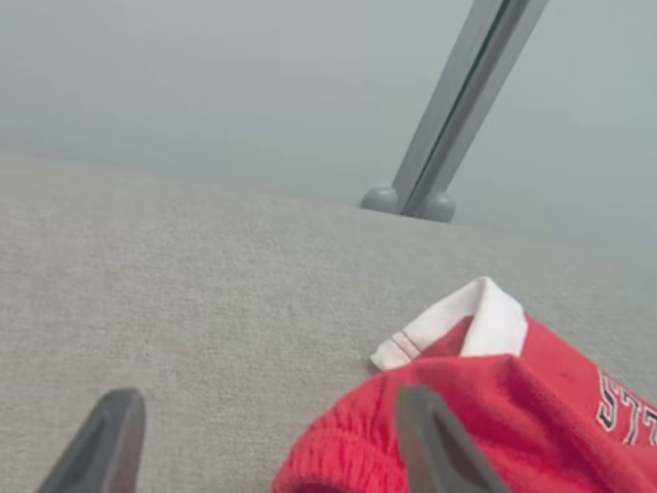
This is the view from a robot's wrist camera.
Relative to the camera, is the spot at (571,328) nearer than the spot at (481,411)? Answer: no
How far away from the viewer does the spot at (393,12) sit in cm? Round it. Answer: approx. 62 centimeters
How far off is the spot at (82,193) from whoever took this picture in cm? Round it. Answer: approx. 32 centimeters
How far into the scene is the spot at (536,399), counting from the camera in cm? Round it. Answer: approx. 16 centimeters
